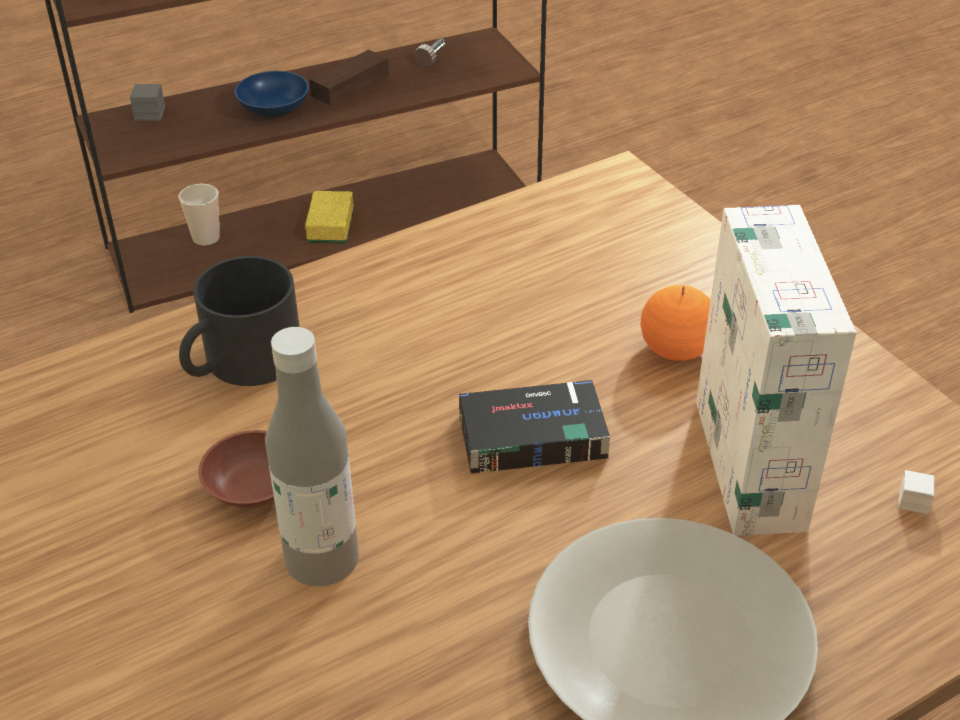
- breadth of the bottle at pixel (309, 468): 0.059m
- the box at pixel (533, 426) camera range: 1.125m
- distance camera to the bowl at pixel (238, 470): 1.121m
